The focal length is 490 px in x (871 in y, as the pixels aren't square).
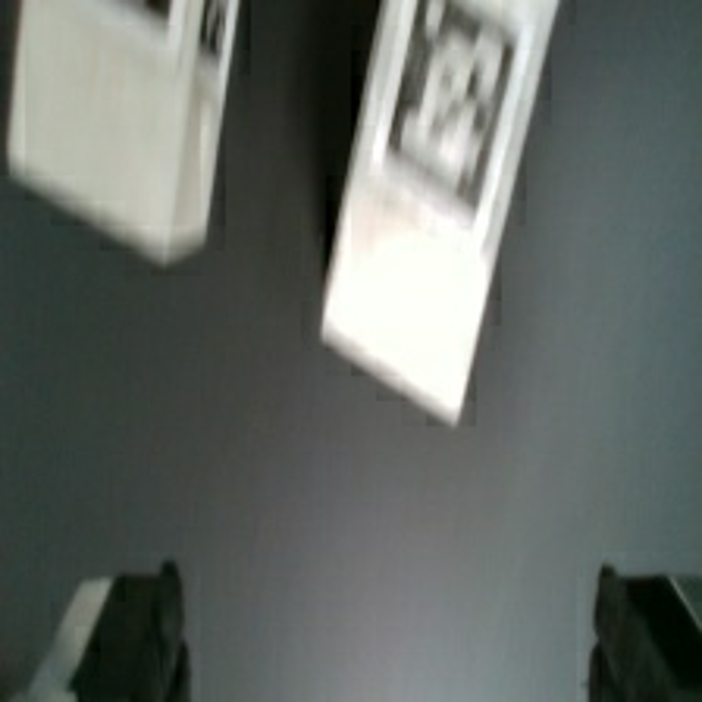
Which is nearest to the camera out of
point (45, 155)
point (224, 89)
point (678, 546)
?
point (45, 155)

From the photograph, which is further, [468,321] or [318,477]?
[318,477]

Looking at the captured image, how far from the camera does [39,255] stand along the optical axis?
4.78 inches

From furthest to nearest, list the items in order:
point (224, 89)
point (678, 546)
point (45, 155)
point (678, 546) → point (224, 89) → point (45, 155)

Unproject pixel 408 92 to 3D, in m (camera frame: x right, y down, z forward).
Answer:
(0.010, -0.026, 0.092)

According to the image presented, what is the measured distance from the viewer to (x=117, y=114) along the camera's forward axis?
9.0cm

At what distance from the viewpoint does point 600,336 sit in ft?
0.44

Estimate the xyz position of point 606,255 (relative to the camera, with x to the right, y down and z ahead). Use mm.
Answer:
(66, -13, 131)

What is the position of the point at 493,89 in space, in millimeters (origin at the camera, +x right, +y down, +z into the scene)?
(26, -27, 93)

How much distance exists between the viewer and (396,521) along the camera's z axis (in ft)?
0.44

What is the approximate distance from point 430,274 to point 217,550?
73 millimetres

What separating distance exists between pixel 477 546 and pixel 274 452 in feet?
0.19

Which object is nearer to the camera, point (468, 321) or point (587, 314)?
point (468, 321)

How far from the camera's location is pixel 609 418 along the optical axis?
0.14 meters

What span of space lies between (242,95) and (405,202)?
49 mm

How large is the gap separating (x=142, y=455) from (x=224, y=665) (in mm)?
39

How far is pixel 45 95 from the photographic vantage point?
89mm

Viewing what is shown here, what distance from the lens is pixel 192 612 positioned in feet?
0.44

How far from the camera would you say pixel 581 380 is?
0.13m

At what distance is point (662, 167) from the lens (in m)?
0.13

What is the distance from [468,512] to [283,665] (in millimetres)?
56

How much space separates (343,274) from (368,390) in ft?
0.13
